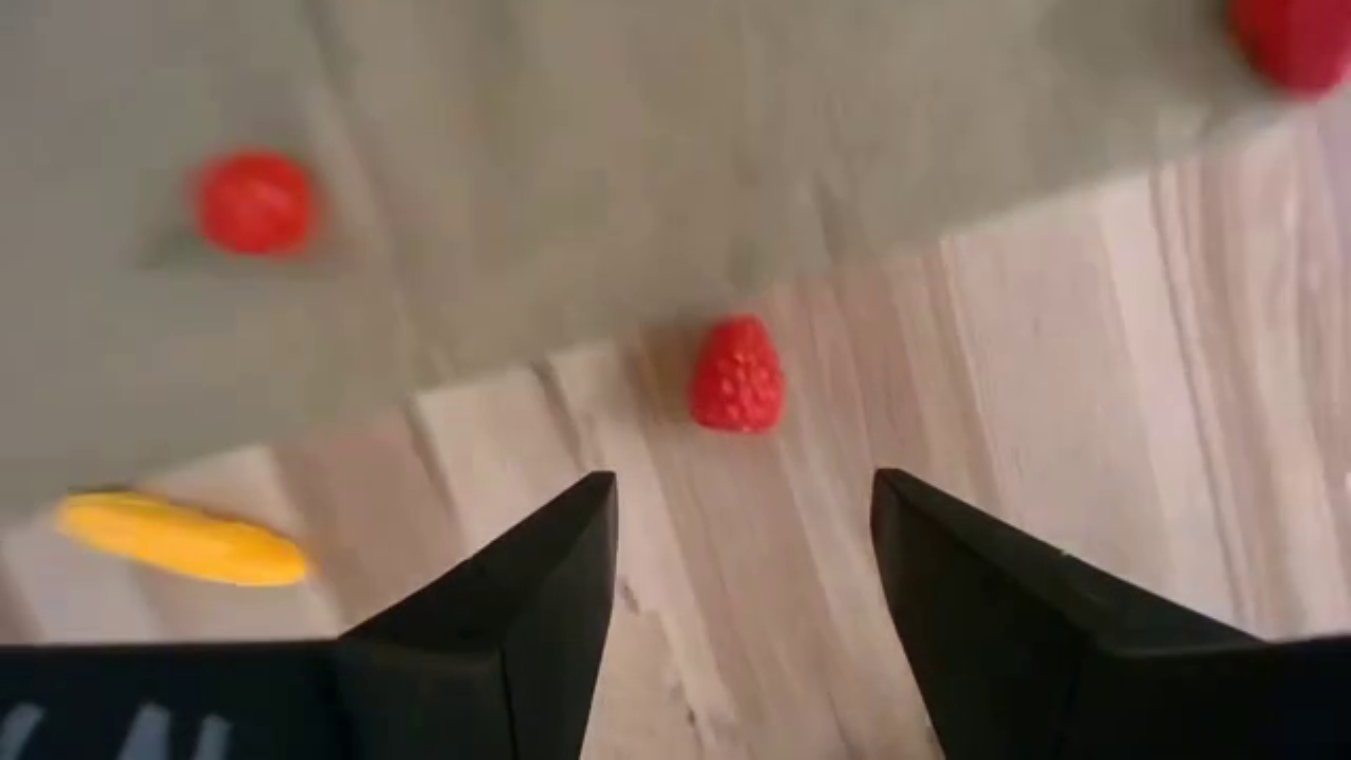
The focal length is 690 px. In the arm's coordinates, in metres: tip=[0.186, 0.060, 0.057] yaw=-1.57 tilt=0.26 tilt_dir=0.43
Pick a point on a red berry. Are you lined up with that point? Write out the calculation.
Red berry: at (739, 376)
Where the gripper would land: (754, 432)
Gap right in the image ≈ -0.004 m
Gap up in the image ≈ 0.013 m
Image right, in the arm's axes = (cos(yaw), sin(yaw)) = (cos(-1.57), sin(-1.57)) = (0.001, -1.000)
Image up, in the arm's axes = (-sin(yaw), cos(yaw)) = (1.000, 0.001)
Move = gap right × image right + gap up × image up = -0.004 × (0.001, -1.000) + 0.013 × (1.000, 0.001) = (0.013, 0.004) m
Target = tip + move = (0.186, 0.060) + (0.013, 0.004) = (0.199, 0.064) m
Distance to move = √(0.013² + 0.004²) = 0.014 m
Lined up (within 0.02 m)? 0.014 < 0.02, so yes
